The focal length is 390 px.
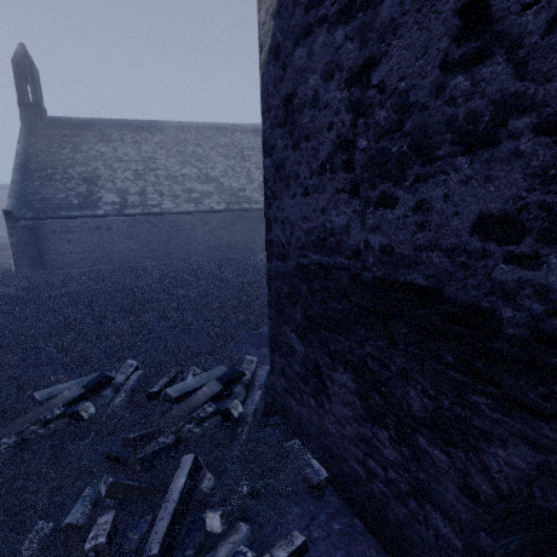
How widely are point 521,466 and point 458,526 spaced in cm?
77

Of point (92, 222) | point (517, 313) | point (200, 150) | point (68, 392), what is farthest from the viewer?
point (200, 150)

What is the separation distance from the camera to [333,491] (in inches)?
158

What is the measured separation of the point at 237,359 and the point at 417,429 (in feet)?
15.6

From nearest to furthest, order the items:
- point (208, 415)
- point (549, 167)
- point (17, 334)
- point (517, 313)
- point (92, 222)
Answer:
1. point (549, 167)
2. point (517, 313)
3. point (208, 415)
4. point (17, 334)
5. point (92, 222)

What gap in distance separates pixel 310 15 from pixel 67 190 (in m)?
22.2

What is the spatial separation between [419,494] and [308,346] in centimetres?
177

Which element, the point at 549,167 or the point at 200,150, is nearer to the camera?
the point at 549,167

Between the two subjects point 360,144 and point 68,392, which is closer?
point 360,144

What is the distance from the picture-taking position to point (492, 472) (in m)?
2.19

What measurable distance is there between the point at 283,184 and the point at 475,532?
3505mm

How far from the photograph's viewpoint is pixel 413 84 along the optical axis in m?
2.45

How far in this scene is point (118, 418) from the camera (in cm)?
486

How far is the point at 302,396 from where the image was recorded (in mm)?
4483

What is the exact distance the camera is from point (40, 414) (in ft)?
15.8

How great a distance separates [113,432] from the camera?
4735mm

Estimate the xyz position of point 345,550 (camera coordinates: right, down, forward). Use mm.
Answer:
(588, 2396, 3292)

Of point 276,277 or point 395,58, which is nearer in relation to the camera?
point 395,58

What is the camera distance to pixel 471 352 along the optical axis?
2.24 metres

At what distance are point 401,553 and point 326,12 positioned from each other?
4.43 m

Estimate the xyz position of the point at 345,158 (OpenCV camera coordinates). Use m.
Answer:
(0.53, -0.96, 3.20)

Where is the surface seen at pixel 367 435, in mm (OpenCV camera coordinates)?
(768, 1368, 3318)

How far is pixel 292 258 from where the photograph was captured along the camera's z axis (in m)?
4.35
